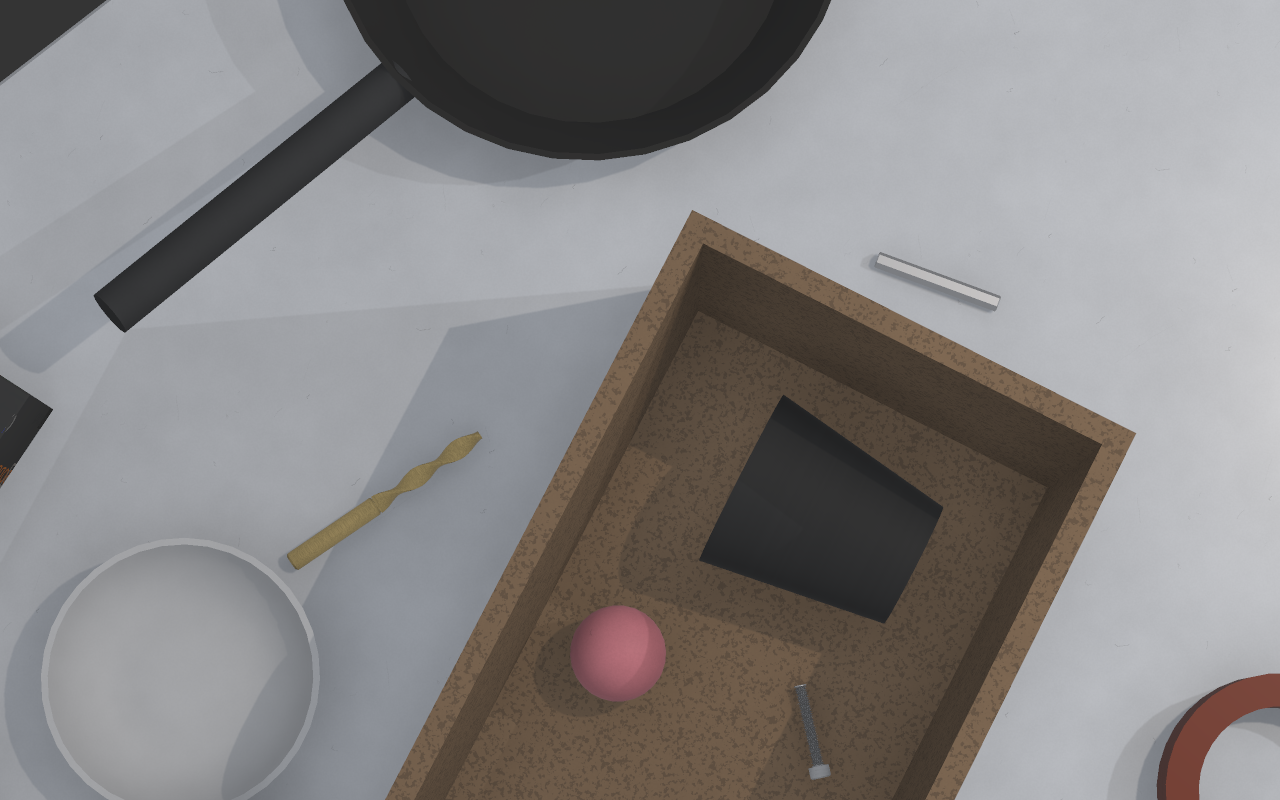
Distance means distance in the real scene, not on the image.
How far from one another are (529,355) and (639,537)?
9.9cm

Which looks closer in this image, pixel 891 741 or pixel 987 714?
pixel 987 714

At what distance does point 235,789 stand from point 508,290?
25.9 centimetres

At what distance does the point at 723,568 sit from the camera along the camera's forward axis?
1287mm

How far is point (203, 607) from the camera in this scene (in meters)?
1.328

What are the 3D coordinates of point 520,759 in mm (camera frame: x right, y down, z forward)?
(-54, 163, 1319)

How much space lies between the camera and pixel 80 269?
4.441ft

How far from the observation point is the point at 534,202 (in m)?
1.356

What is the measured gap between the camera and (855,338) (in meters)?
1.214

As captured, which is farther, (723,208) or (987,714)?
(723,208)

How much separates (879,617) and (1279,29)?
343 mm

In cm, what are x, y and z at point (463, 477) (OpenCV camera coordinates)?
(-8.1, 3.6, 133.9)

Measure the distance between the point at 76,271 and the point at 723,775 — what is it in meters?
0.379

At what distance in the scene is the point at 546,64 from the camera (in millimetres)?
1361

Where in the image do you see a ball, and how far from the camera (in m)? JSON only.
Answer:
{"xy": [618, 653], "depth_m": 1.282}

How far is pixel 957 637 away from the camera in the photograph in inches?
52.15

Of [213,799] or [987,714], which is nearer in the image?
[987,714]

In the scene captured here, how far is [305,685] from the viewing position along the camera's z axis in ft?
4.288
